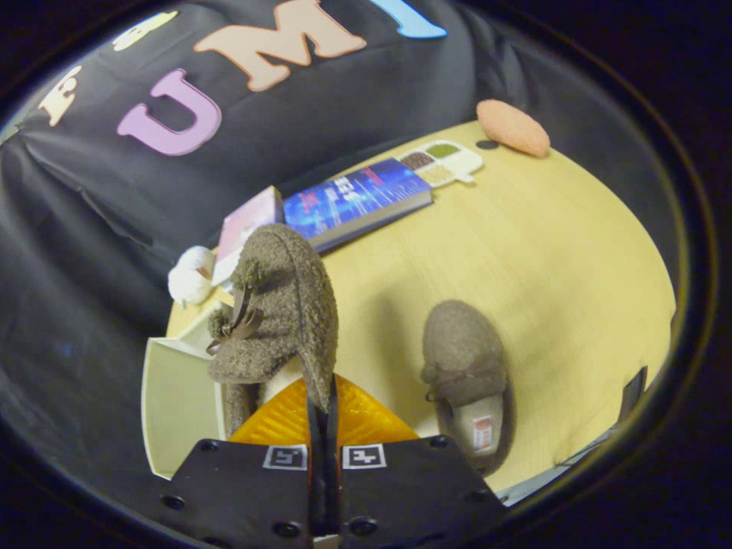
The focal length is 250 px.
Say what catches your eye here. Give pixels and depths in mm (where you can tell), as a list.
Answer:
- blue book [357, 200]: 430 mm
- orange oval sponge [512, 127]
- pink book [246, 225]: 464 mm
- white soft toy [191, 276]: 499 mm
- small compartment tray [444, 162]: 466 mm
- brown fuzzy shoe [280, 305]

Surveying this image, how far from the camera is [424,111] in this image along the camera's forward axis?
0.555 m

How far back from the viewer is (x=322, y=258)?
1.493ft

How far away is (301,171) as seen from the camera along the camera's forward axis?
67.2 centimetres

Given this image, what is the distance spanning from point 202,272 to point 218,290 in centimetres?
6.8

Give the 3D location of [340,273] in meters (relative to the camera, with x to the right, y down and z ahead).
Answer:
(-0.042, -0.002, 0.419)

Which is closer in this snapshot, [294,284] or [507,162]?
[294,284]

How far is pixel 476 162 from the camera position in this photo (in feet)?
1.406

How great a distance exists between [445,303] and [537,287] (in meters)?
0.147

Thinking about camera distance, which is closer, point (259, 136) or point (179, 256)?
point (259, 136)

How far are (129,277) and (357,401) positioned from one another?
94.4cm

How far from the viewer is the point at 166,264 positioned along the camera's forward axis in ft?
2.469

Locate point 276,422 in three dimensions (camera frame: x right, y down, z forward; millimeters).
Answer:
(-35, 72, 84)

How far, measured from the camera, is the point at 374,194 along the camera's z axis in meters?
0.429

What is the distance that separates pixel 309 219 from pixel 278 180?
369 mm

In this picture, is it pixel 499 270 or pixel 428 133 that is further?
pixel 428 133

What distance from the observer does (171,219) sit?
656 mm

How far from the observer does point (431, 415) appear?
0.805 feet
